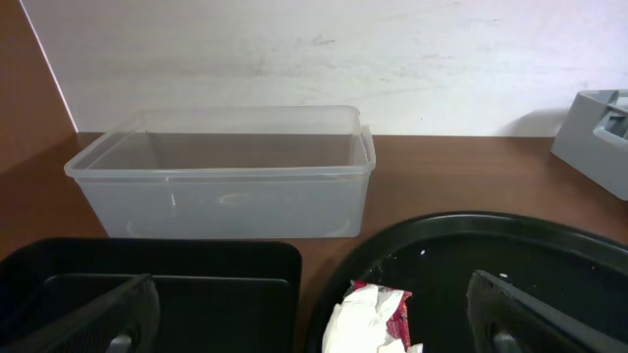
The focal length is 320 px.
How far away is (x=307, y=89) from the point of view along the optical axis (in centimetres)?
57.8

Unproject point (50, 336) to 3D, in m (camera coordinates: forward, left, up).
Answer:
(0.060, 0.050, -0.030)

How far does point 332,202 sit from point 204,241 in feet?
0.420

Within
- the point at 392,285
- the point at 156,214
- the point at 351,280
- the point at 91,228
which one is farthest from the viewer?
the point at 91,228

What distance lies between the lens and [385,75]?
556 millimetres

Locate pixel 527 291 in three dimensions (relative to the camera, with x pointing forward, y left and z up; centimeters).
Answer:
(29.2, -19.7, -10.6)

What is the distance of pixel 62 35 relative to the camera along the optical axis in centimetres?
55.0

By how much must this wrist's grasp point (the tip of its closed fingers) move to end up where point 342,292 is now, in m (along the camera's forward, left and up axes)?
(0.188, -0.026, -0.069)

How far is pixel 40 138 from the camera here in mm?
570

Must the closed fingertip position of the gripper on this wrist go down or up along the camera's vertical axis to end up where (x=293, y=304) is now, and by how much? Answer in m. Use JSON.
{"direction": "down", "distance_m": 0.079}

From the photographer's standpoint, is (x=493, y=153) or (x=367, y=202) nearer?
(x=367, y=202)

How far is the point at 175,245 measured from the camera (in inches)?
11.59

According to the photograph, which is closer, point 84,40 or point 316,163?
point 316,163

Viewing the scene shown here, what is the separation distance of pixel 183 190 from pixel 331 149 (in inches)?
9.18

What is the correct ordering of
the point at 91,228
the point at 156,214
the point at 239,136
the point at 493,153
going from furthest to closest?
the point at 493,153 → the point at 239,136 → the point at 91,228 → the point at 156,214

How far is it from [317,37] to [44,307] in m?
0.494

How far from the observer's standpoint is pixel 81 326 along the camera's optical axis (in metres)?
0.065

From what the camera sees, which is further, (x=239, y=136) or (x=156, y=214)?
(x=239, y=136)

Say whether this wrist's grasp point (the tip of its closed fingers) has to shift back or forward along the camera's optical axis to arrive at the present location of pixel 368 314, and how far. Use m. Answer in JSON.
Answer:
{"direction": "forward", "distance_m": 0.134}

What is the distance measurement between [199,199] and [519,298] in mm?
297

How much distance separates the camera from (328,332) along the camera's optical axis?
22.2 cm

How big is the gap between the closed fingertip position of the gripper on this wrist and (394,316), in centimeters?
16.4

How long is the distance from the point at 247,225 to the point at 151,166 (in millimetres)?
212

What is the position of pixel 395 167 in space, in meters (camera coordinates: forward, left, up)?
(0.508, -0.129, 0.016)

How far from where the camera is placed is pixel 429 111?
0.587 meters

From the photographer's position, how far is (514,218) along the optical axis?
354 mm

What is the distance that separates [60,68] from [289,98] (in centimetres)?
42.8
